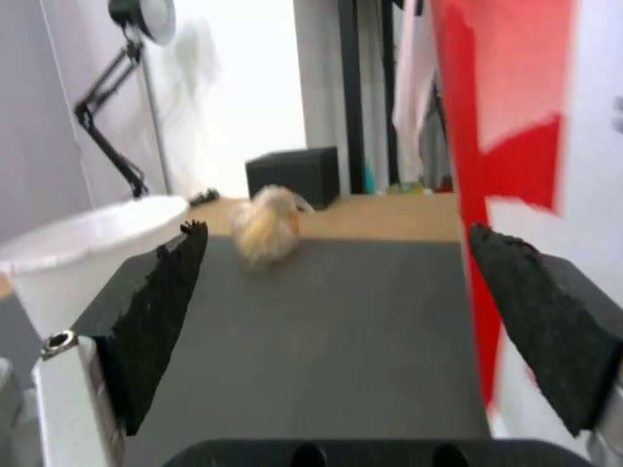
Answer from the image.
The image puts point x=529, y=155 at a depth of 15 cm.
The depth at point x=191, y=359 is 35 cm.
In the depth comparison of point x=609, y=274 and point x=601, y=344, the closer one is point x=601, y=344.
